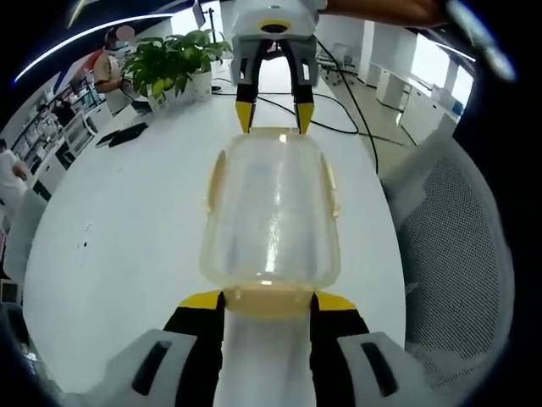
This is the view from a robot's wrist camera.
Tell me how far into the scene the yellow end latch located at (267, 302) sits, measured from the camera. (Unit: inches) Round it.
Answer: 4 inches
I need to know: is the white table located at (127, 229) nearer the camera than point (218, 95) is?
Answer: yes
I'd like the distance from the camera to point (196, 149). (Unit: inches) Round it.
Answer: 14 inches
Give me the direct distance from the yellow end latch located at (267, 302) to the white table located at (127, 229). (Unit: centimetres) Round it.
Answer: 28 centimetres
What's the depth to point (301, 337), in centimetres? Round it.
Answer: 16 centimetres
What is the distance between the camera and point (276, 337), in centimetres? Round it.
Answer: 16 centimetres
